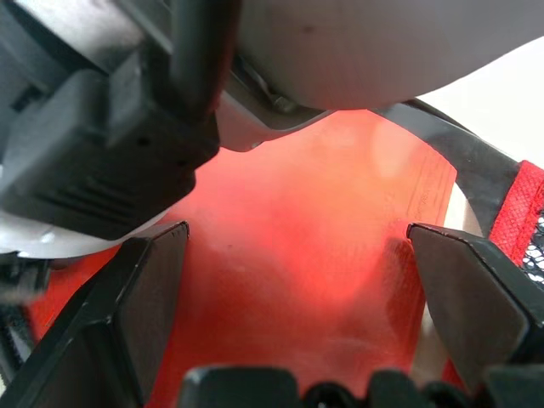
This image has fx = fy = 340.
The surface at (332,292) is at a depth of 10.3 centimeters.
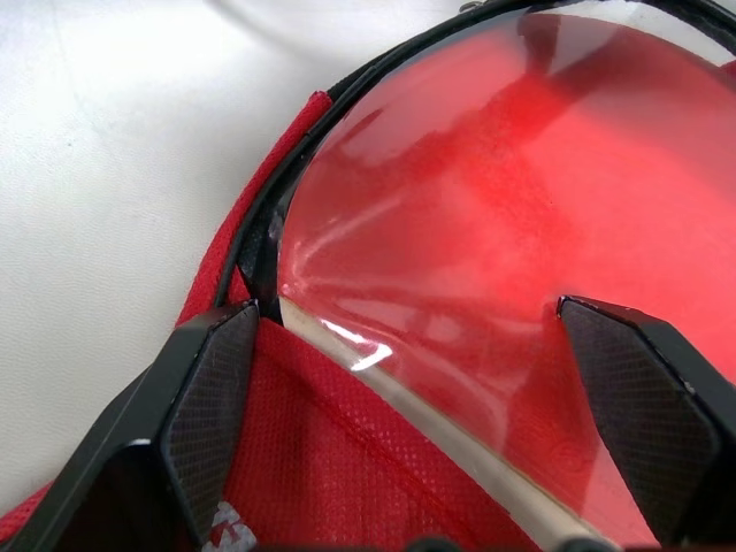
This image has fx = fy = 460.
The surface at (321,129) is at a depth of 11.5 centimeters.
